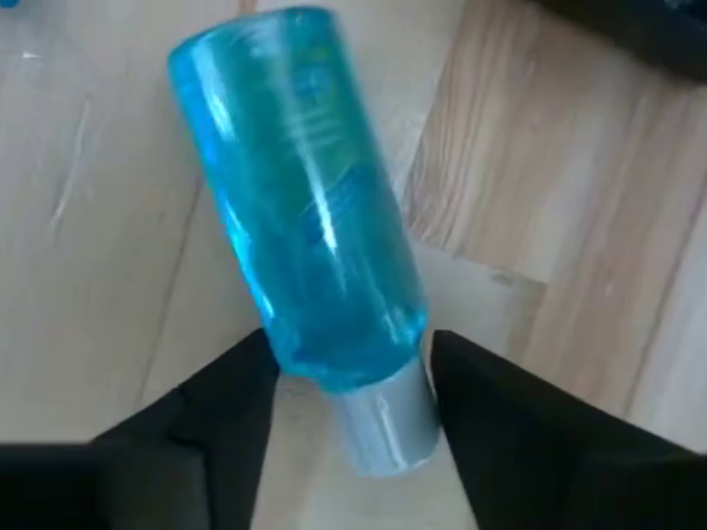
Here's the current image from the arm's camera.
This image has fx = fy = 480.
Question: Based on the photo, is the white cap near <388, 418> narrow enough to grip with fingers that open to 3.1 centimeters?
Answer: Yes.

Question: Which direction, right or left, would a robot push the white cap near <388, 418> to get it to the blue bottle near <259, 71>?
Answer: Left.

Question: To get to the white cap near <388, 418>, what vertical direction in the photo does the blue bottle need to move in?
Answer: Down.

